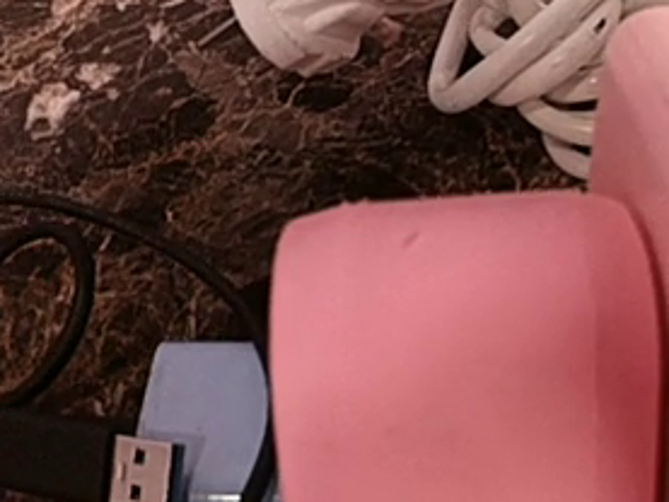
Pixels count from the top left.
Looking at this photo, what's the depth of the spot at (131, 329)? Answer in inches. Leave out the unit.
8
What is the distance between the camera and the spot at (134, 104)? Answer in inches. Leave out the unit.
8
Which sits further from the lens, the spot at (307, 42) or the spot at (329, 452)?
spot at (307, 42)
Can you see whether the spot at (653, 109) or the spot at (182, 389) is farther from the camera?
spot at (182, 389)
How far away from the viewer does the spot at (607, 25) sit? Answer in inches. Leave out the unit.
7
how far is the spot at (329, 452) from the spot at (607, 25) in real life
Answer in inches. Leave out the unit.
6
